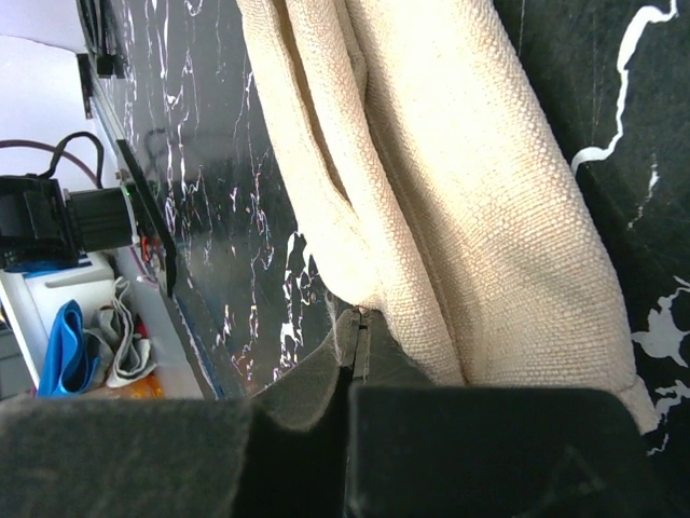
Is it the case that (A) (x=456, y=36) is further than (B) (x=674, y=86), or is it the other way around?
(A) (x=456, y=36)

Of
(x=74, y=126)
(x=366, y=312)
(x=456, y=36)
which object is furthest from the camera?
(x=74, y=126)

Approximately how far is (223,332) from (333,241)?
22.7 cm

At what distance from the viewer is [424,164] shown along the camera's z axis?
111 millimetres

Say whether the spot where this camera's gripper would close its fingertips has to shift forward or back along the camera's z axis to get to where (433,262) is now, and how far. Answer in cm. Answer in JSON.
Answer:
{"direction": "back", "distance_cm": 3.0}

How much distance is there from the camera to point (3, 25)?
0.589 metres

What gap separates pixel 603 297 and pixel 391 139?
0.215ft

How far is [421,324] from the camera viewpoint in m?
0.112

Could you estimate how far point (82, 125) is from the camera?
2.343ft

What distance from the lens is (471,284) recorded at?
0.356ft

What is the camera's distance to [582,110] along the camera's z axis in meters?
0.086

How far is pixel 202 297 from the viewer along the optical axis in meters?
0.379

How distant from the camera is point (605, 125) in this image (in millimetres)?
83

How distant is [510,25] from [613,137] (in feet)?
0.110

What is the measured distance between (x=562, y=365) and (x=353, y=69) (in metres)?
0.090

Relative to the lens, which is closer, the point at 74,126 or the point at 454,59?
the point at 454,59

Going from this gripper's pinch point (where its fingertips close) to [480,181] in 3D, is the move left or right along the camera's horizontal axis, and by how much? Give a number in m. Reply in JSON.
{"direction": "right", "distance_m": 0.023}

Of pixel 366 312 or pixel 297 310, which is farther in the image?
pixel 297 310

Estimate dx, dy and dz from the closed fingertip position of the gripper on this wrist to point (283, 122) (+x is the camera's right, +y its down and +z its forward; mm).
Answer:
(-25, -62, 2)

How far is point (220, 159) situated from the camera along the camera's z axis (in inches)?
10.68

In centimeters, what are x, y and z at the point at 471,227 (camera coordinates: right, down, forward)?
(2.8, -0.7, 10.3)

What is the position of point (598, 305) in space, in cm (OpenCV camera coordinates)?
(4.6, 0.9, 8.1)

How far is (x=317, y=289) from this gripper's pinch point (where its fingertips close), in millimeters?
54

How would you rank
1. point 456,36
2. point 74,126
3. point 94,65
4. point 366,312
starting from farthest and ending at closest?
point 74,126
point 94,65
point 366,312
point 456,36

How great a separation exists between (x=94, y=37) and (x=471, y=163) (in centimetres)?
55.2

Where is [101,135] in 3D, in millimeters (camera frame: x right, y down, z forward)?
(-337, -172, 681)
